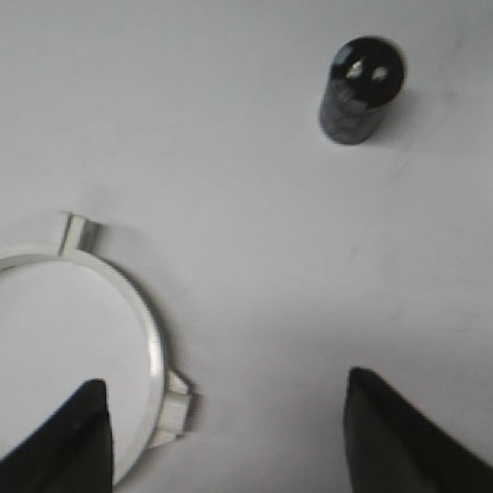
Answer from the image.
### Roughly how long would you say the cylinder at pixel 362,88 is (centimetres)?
5.2 centimetres

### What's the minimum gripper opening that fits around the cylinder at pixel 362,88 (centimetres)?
2.6 centimetres

